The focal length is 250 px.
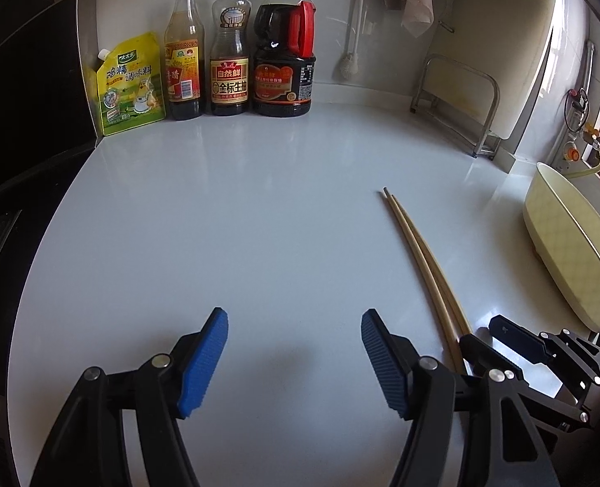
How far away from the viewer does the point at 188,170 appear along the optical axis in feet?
0.81

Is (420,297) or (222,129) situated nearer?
(420,297)

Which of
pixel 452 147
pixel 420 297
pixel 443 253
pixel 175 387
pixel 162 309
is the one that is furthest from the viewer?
pixel 452 147

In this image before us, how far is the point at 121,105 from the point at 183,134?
0.522ft

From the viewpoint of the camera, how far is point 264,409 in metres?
0.11

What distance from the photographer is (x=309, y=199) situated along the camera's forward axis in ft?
0.75

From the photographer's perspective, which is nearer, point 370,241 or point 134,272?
point 134,272

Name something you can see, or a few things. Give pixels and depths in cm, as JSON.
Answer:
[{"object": "yellow seasoning pouch", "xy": [131, 83], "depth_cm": 29.3}, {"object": "white counter", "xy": [230, 227], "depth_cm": 19.6}, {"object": "metal rack", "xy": [460, 104], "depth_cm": 37.7}]

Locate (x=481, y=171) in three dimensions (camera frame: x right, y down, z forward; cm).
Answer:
(31.9, -12.8, 34.6)

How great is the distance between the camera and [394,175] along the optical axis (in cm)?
27.8

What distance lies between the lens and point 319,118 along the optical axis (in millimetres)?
378

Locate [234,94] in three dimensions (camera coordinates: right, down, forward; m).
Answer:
(-0.101, -0.235, 0.338)

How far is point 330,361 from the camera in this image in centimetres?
13.3

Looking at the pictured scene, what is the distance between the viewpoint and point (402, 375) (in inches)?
2.73

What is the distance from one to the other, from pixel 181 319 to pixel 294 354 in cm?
7.3

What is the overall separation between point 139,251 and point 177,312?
0.07m

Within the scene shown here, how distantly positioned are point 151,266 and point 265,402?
0.408ft

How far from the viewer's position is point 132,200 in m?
0.21
